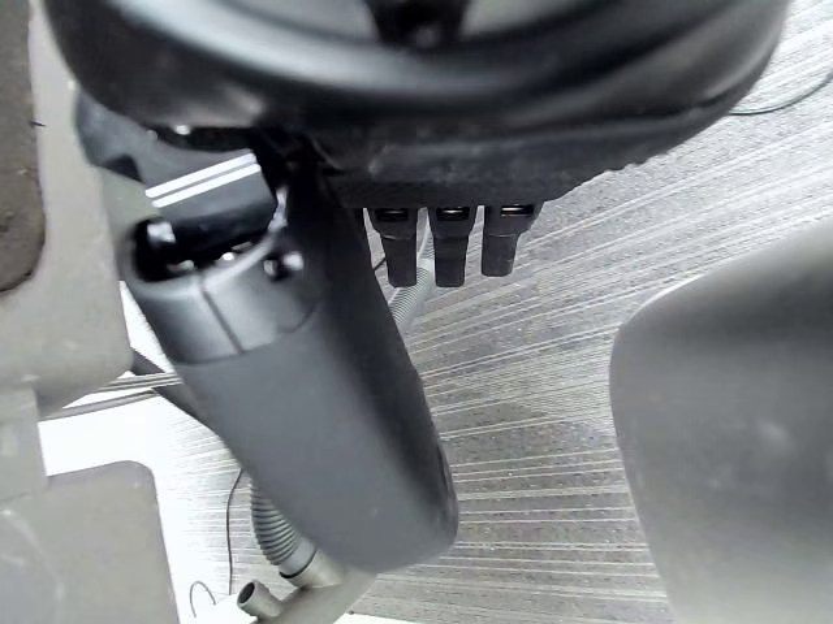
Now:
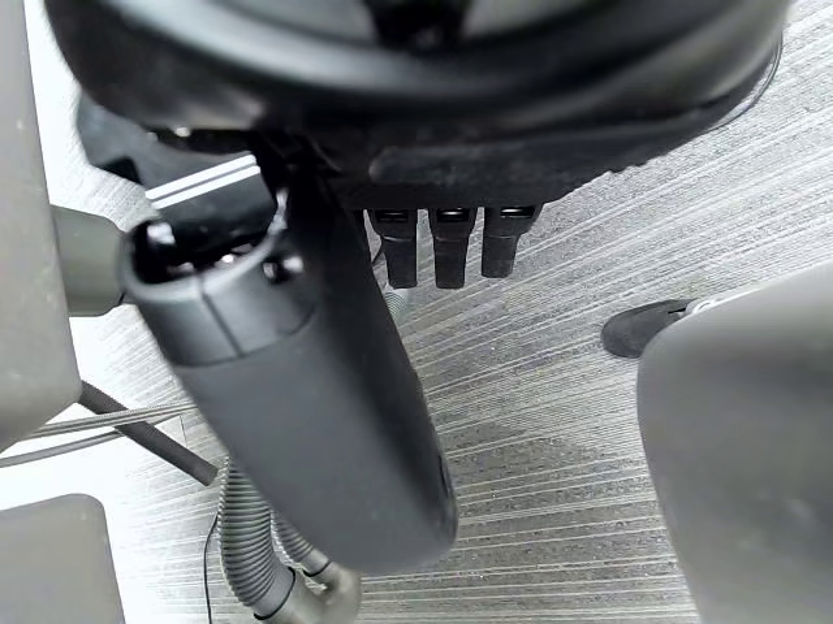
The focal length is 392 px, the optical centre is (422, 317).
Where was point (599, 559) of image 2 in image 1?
[612, 543]
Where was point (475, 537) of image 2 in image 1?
[489, 512]
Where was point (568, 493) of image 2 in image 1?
[585, 477]
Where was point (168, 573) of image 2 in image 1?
[193, 523]
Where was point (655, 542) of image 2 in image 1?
hidden
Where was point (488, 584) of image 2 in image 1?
[499, 557]
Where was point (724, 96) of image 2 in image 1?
on the gripper
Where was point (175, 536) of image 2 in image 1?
[199, 488]
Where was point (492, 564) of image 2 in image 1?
[504, 539]
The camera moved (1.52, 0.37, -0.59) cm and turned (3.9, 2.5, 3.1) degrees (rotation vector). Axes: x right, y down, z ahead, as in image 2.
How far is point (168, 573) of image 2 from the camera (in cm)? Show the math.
In image 1: (193, 523)
Lens distortion: small
With the camera's turn undone = (193, 523) rotated by (-3.9, -2.5, -3.1) degrees = (172, 578)
Disparity in y = 578 − 573 = 5 px, too small to triangulate
Depth ≈ 106.5 cm
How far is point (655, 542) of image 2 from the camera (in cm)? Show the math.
In image 1: hidden, so can't triangulate
Depth ≈ 53.7 cm
